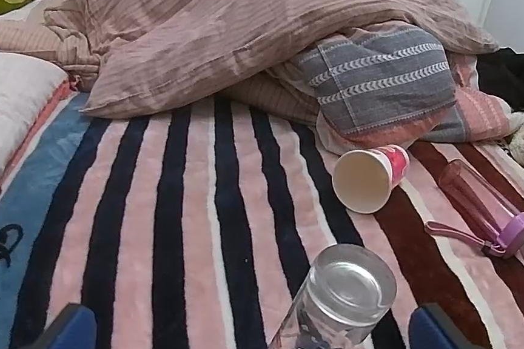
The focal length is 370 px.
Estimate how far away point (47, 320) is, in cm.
28.7
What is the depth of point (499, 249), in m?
0.43
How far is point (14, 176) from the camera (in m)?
0.42
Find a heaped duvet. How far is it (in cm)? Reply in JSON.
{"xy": [254, 24], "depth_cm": 58.5}
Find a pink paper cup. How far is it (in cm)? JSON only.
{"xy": [369, 178], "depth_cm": 45.3}
